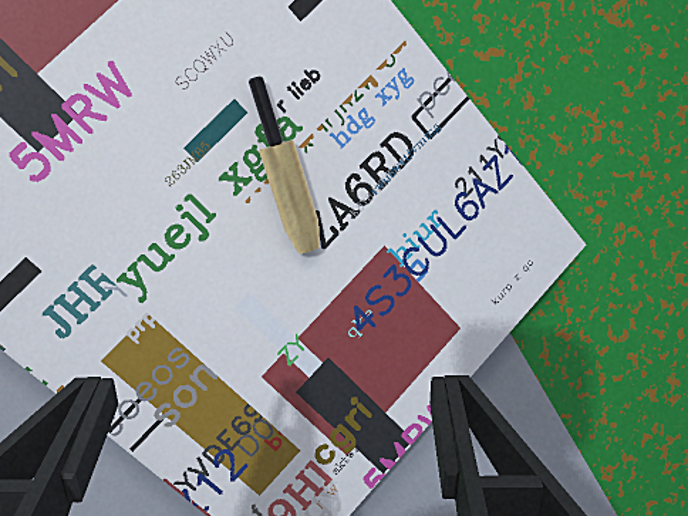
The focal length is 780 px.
Guess how far the book at (148, 191) is from the lens. In millimetres, please. 202
Guess how far the surface at (515, 57) is from the lens. In millimetres, please. 263
Guess how far the plug at (286, 176) is from the lens. In millimetres, please. 204
Guess how far the surface at (366, 348) is from the lens. In millimetres, please. 226
Guess how far the surface at (663, 61) is from the lens. In millimetres, please. 283
Guess how far the surface at (279, 222) is from the lens. In millimetres, please. 214
